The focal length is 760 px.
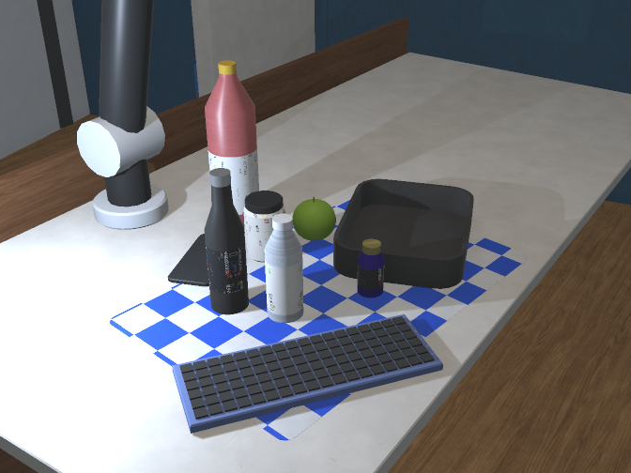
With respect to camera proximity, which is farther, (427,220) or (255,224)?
(427,220)

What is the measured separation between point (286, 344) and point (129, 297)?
302 mm

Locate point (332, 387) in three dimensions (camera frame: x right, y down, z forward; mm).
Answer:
(24, 203, 1027)

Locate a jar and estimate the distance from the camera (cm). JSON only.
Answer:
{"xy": [260, 221], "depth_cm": 129.0}

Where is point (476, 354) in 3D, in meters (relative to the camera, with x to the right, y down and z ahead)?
(0.241, 0.176, 1.127)

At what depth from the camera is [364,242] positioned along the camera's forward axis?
121.5 centimetres

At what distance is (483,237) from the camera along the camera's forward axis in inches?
55.40

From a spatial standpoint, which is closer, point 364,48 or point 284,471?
point 284,471

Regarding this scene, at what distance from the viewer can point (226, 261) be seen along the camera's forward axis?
1154 mm

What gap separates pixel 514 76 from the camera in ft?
7.423

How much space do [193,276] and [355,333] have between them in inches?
12.43

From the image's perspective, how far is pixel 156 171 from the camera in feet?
5.492

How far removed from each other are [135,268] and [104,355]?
236 millimetres

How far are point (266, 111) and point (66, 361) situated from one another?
1.021 m

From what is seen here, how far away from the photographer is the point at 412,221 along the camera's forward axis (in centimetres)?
145.7

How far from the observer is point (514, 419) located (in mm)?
2201

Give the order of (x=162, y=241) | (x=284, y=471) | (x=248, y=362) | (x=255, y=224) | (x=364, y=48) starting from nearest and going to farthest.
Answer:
(x=284, y=471)
(x=248, y=362)
(x=255, y=224)
(x=162, y=241)
(x=364, y=48)

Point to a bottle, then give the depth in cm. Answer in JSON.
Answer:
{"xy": [233, 134], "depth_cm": 133.1}

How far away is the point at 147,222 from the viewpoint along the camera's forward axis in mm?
1450
